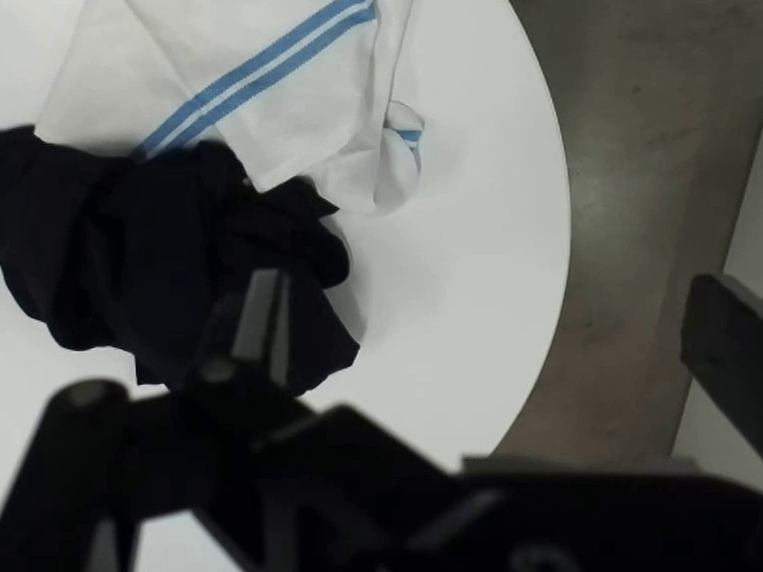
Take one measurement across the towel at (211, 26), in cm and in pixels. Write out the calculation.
Physical span: about 23.0 cm
Edges: (79, 21), (403, 35)
Apparent span = sqrt((403 - 79)^2 + (35 - 21)^2) = 324 px
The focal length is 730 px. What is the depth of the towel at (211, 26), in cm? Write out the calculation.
Distance = focal length * physical span / apparent span = 730 * 23.0 / 324 = 51.8 cm
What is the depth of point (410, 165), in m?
0.536
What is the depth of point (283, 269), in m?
0.546
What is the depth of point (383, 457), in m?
0.089
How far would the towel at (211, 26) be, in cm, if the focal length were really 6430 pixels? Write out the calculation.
Distance = focal length * physical span / apparent span = 6430 * 23.0 / 324 = 456.5 cm
